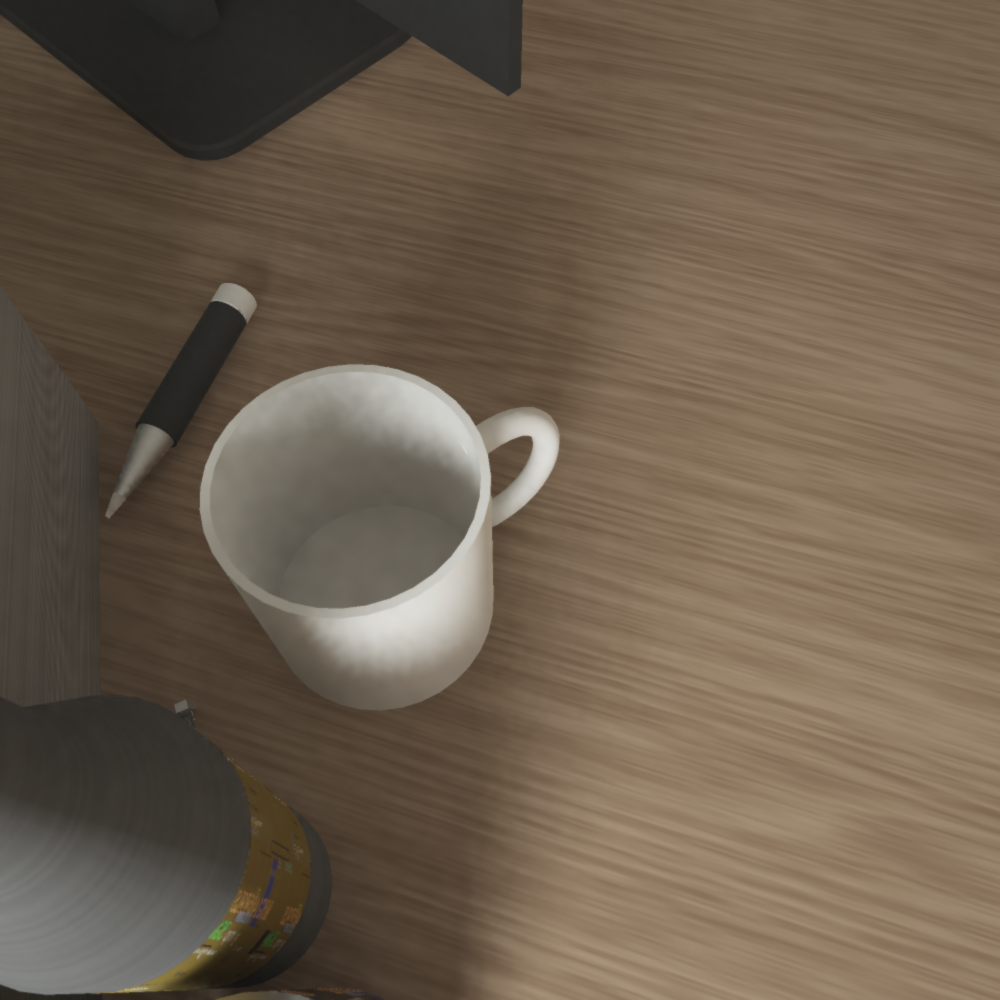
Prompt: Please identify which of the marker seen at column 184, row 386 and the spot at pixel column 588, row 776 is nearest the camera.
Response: spot at pixel column 588, row 776

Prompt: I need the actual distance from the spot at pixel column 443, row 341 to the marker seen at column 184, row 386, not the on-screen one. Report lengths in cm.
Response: 11.8

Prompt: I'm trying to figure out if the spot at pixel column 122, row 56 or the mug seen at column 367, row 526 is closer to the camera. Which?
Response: mug seen at column 367, row 526

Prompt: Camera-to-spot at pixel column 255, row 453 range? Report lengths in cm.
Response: 30.4

